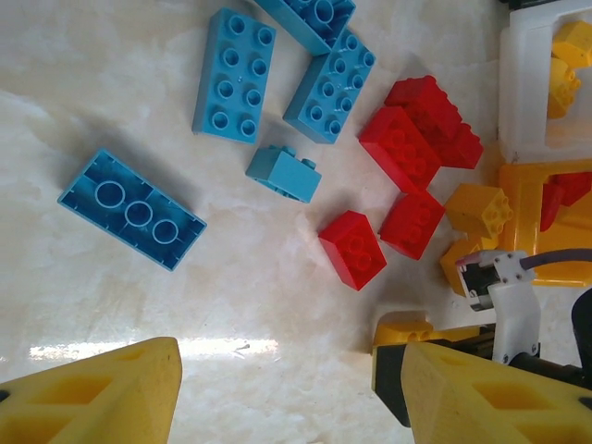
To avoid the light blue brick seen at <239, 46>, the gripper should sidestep right.
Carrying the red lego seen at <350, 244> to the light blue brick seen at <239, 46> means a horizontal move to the left in the frame.
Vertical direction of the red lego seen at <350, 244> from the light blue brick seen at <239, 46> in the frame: down
